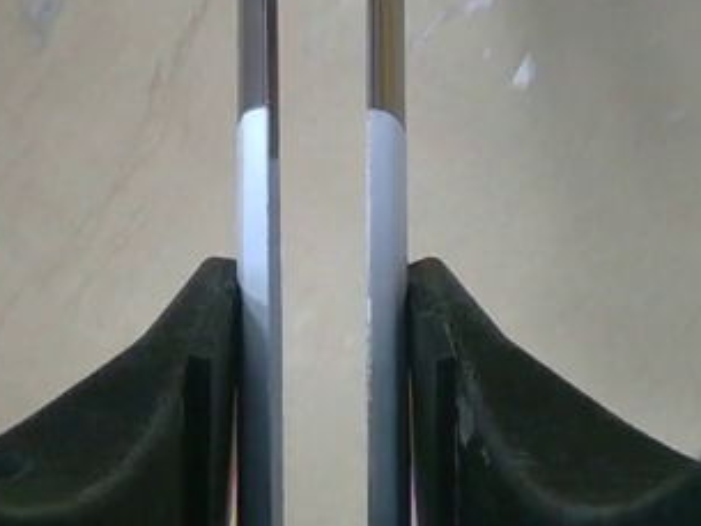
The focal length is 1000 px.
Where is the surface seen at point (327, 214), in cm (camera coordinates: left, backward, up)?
(0.6, -27.3, 1.4)

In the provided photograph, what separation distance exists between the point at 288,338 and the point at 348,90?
0.236 ft

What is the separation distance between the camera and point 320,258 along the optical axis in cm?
27.5

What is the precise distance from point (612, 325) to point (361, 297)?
0.066 meters

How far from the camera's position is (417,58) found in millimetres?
257

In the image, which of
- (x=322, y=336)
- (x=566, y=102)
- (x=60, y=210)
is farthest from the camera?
(x=60, y=210)

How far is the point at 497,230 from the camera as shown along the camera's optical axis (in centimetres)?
25.6

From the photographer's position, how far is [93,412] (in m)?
0.089

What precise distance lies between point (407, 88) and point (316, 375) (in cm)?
8.4

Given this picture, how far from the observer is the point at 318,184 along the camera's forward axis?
0.894 ft

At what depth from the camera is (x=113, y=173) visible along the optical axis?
11.65 inches

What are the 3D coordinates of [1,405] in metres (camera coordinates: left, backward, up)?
(0.113, -0.323, -0.045)

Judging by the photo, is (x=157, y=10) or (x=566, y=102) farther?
(x=157, y=10)

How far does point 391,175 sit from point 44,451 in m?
0.077

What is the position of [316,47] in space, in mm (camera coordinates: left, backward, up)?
(10, -267, 59)

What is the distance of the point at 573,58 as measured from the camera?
0.797 feet

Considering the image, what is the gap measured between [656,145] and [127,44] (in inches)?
6.00

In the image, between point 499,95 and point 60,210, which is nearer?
point 499,95

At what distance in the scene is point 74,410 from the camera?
90 mm

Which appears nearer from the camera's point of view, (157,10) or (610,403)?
(610,403)

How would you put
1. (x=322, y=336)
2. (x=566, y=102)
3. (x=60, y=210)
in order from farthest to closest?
(x=60, y=210) → (x=322, y=336) → (x=566, y=102)

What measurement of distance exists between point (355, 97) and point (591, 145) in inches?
2.51

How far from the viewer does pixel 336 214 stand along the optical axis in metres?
0.272
